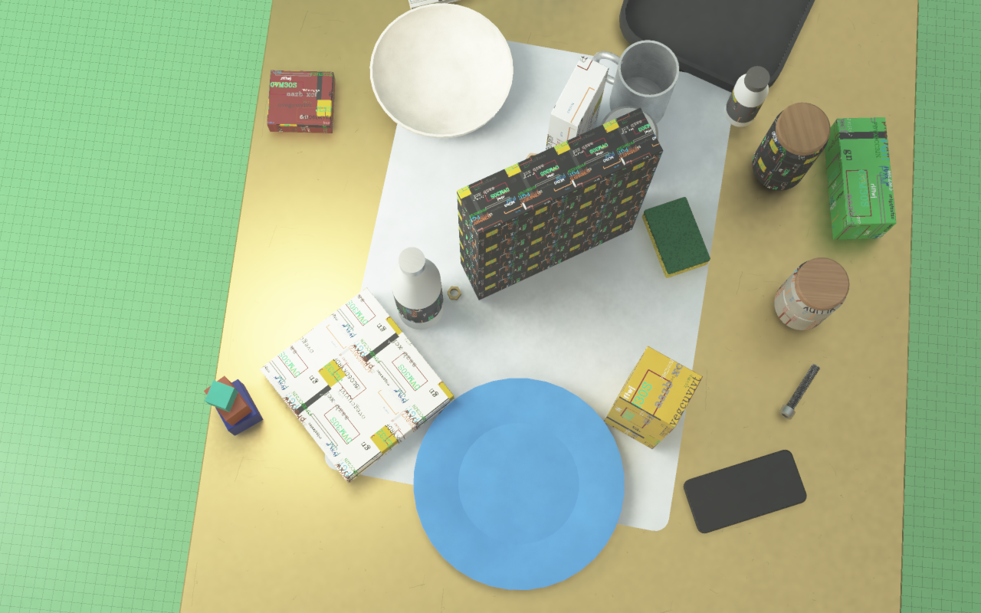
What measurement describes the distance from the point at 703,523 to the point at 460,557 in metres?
0.305

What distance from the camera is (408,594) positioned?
1.613 metres

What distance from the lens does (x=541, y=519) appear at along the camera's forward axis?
5.351 feet

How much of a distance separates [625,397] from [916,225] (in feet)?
3.950

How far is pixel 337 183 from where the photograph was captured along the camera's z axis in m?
1.734

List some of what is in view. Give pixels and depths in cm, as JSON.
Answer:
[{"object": "phone", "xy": [744, 491], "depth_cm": 163.7}]

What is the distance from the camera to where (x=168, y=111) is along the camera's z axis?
2493 millimetres

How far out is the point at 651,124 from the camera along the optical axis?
5.377 feet

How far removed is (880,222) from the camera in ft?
5.428

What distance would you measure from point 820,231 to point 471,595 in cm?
65.3

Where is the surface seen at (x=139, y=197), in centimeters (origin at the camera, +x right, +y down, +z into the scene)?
(-65.5, -20.4, 245.3)

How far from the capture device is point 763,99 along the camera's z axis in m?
1.677

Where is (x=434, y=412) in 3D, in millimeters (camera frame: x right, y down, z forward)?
(-70, 132, 1638)

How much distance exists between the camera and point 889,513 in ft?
5.383

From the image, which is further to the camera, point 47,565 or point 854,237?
point 47,565

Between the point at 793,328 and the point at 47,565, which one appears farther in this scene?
the point at 47,565

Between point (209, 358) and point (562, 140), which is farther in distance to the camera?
point (209, 358)

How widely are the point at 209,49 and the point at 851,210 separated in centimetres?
137.0
